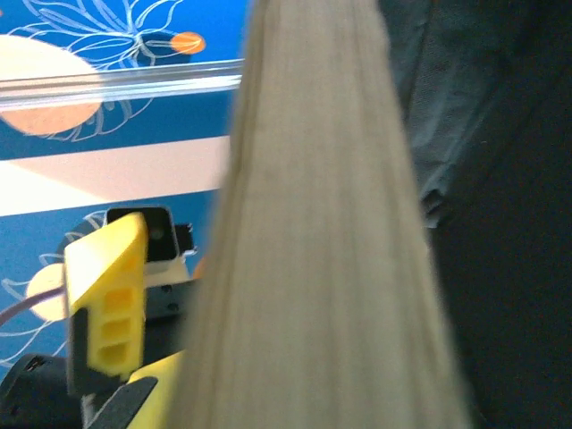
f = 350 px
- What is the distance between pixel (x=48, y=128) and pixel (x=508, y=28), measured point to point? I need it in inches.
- 28.9 inches
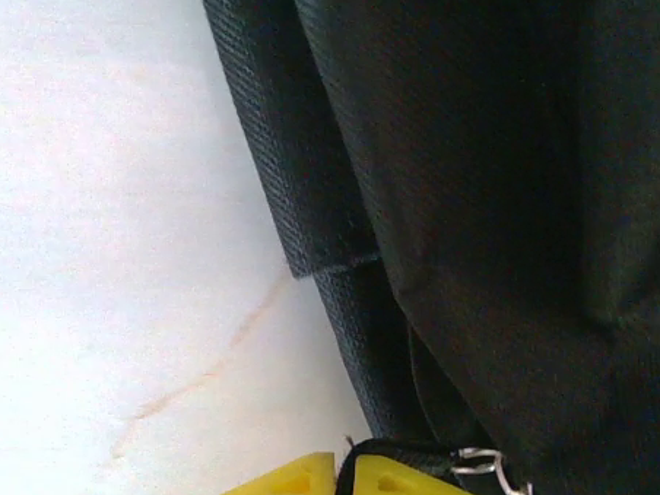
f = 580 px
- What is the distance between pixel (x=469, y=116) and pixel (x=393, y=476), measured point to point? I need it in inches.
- 2.6 inches
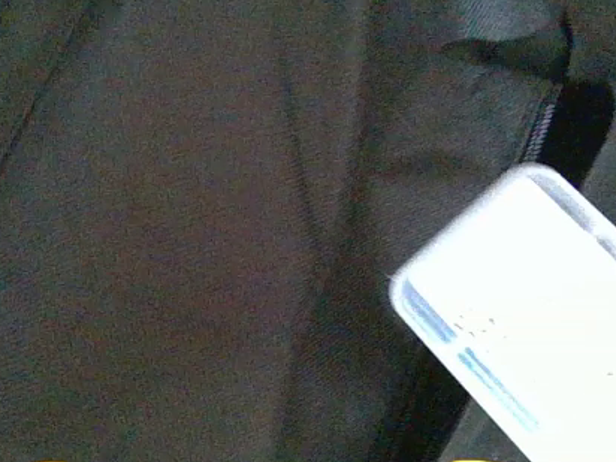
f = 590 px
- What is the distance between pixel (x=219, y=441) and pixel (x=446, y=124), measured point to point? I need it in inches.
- 4.7 inches
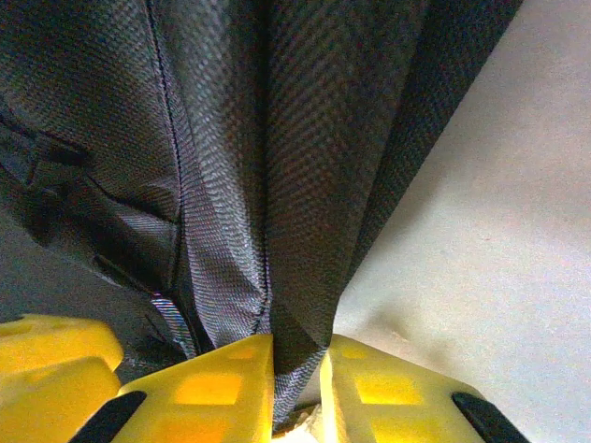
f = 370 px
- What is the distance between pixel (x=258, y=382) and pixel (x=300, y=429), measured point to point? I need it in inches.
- 2.5 inches
